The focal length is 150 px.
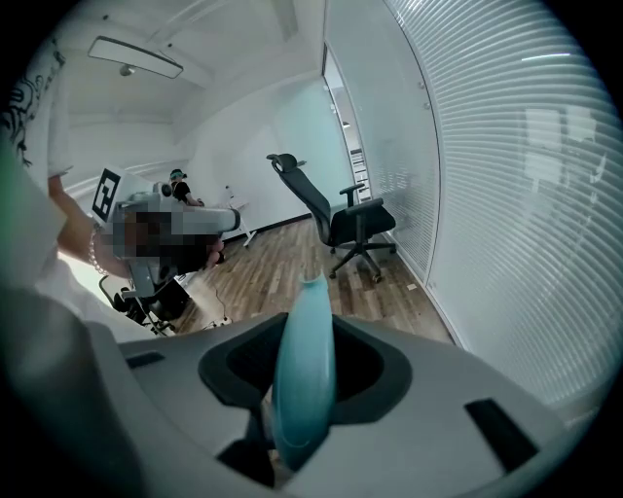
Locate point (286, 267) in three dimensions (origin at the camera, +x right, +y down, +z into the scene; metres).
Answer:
(-0.292, 0.279, 1.716)

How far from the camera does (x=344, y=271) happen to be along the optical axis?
4.499 feet

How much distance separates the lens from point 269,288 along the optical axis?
1494 mm

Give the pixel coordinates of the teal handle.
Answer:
(303, 360)

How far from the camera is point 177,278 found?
209.8cm

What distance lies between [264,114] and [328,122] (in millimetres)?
1113

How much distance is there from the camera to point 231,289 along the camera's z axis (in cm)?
166.6

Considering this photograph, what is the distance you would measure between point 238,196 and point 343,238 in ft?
8.373

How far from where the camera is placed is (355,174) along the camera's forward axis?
2.557 metres

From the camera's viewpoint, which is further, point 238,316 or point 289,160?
point 238,316

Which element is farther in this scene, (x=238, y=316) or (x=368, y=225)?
(x=238, y=316)

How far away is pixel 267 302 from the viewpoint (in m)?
1.327

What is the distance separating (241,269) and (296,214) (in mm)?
1515

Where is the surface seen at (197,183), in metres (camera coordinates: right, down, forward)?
(-2.465, -1.329, 2.552)

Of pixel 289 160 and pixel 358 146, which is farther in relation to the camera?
pixel 358 146

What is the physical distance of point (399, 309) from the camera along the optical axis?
86.7 centimetres

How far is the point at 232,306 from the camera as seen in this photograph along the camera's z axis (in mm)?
1387

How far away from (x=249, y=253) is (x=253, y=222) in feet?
2.917
